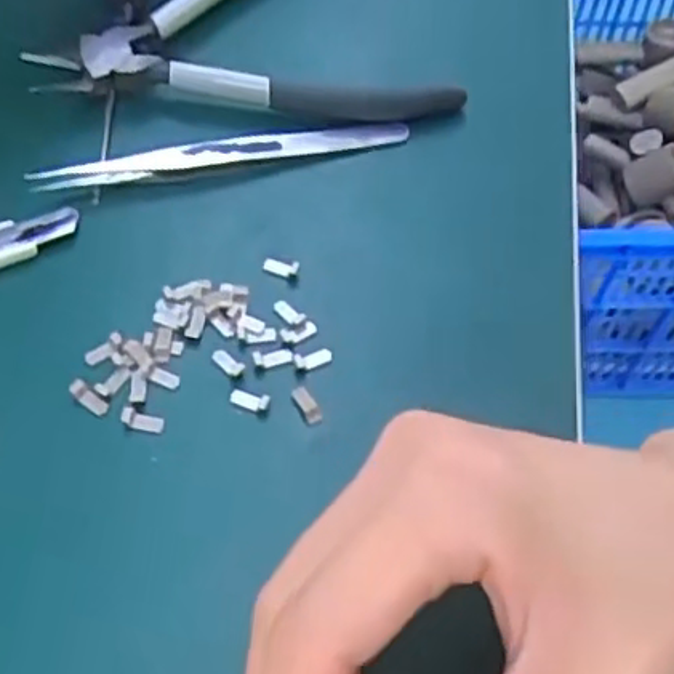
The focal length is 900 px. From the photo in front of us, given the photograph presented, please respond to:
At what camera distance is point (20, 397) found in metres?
0.263

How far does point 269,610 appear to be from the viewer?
181 mm

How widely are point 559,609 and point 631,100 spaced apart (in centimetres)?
95.7

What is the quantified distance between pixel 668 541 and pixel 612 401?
2.862ft

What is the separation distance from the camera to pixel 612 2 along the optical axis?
1.041 m

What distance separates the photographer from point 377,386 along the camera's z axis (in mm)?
275

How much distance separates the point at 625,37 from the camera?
108.8 cm

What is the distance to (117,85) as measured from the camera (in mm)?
321

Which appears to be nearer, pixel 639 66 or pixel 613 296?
pixel 613 296

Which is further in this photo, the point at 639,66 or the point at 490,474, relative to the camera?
the point at 639,66

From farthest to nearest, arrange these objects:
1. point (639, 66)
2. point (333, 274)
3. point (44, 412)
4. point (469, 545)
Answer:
point (639, 66)
point (333, 274)
point (44, 412)
point (469, 545)

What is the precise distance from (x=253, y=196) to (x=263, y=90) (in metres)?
0.043

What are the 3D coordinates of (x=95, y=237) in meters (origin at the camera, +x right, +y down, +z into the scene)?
(-0.080, -0.033, 0.294)

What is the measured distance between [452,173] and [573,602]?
0.179m

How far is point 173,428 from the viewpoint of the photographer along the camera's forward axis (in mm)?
262

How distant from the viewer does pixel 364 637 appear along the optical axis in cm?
16.7

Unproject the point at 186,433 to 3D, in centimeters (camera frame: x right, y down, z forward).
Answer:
(-4.4, 2.8, 26.1)

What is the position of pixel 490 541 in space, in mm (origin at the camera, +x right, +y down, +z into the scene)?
(29, 38, 172)

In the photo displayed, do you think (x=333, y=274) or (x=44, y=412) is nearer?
(x=44, y=412)

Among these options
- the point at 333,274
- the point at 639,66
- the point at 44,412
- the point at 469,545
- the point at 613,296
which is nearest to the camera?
the point at 469,545

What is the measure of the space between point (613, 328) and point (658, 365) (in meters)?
0.113

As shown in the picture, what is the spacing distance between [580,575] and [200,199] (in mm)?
181

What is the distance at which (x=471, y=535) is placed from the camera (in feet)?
0.565
